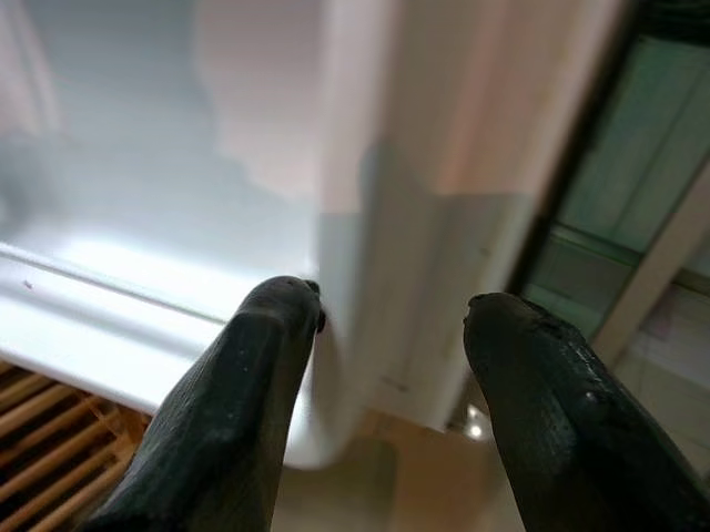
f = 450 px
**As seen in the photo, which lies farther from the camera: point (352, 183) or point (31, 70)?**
Point (31, 70), by depth.

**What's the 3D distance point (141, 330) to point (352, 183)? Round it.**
Close to 0.12 metres.

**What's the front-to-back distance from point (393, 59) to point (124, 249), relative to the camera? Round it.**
0.13 metres more distance.

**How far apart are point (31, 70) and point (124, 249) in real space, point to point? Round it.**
Roughly 0.09 metres in a straight line.

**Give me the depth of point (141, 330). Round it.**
Depth: 0.18 metres.

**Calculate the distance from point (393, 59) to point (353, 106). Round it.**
Approximately 0.01 metres.

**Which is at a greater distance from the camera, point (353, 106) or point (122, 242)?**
Point (122, 242) is the more distant one.

